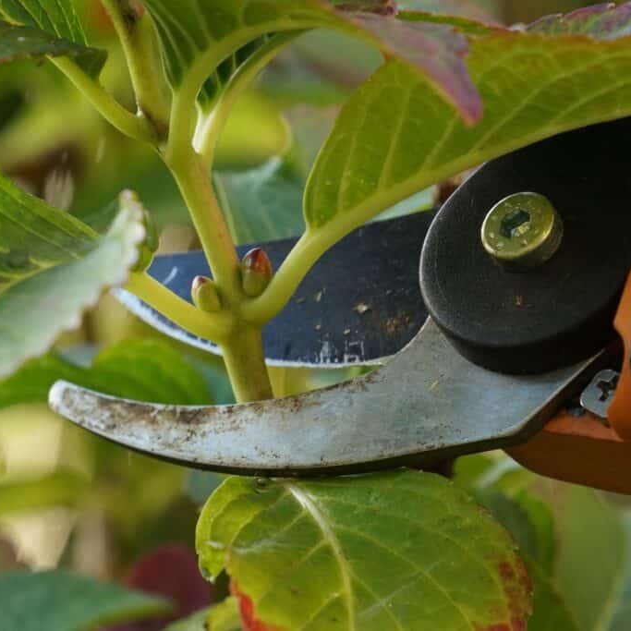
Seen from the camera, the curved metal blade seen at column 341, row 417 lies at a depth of 0.24 metres.
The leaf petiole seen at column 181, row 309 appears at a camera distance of 0.23 metres.
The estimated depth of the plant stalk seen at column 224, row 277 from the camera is 0.24 metres.
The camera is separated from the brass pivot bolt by 0.23 metres.
